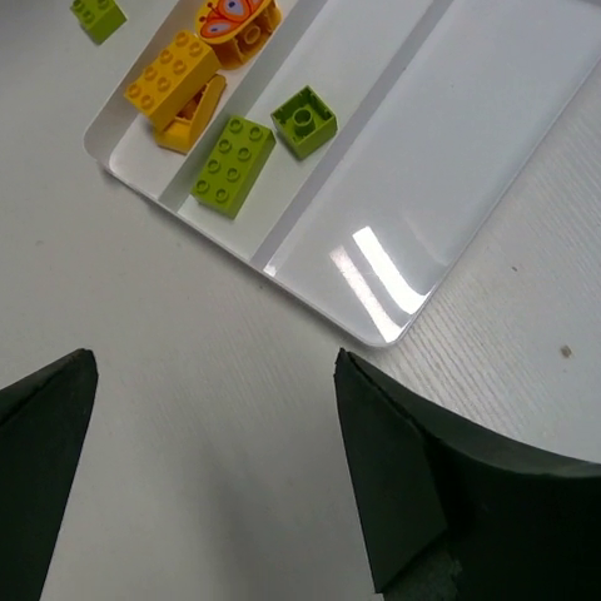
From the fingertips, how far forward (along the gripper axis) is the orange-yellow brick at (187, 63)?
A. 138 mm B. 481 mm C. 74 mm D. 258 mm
D
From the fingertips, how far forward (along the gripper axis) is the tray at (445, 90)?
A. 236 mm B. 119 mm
A
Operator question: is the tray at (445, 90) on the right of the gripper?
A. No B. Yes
B
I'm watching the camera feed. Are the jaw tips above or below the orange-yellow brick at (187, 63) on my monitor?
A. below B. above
A
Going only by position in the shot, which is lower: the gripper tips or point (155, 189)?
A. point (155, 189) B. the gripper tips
B
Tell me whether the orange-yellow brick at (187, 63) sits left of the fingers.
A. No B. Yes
B
